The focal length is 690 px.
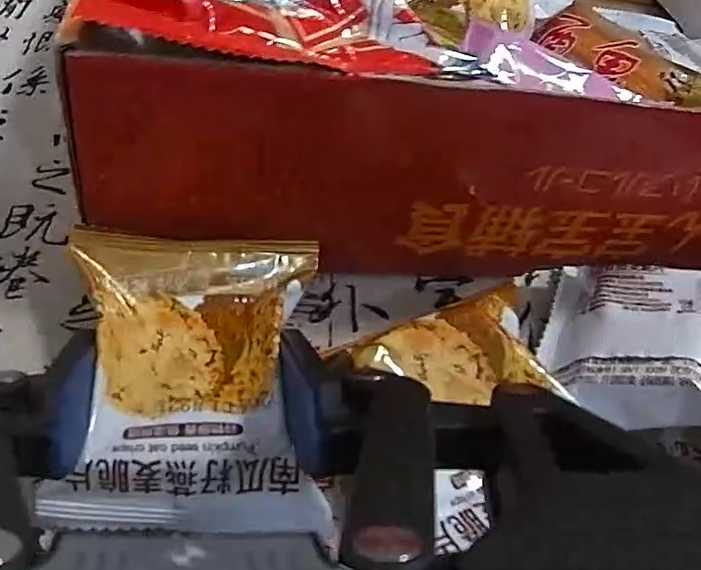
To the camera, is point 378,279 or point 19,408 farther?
point 378,279

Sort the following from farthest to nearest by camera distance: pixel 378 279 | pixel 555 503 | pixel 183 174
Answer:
pixel 378 279, pixel 183 174, pixel 555 503

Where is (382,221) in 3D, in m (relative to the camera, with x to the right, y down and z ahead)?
(0.008, -0.016, 0.180)

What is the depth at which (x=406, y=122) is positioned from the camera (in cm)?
15.4

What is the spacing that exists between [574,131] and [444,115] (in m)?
0.035

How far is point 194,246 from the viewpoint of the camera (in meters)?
0.165

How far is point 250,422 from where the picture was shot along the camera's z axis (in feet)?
0.441

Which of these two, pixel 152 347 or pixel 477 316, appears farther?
pixel 477 316

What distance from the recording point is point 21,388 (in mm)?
94

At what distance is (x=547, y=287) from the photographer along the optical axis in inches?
7.99

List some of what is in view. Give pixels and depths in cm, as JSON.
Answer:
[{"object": "red cardboard snack box", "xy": [432, 193], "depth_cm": 17.3}]

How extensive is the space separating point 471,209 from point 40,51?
190 millimetres

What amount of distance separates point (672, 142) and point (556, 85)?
0.057m

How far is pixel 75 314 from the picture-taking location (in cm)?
17.5

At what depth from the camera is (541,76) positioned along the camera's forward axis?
21.5 centimetres

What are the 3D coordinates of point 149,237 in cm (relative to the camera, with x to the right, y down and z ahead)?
(-5.1, -1.2, 17.0)

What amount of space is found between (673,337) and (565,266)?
47 millimetres

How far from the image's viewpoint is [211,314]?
0.149 m
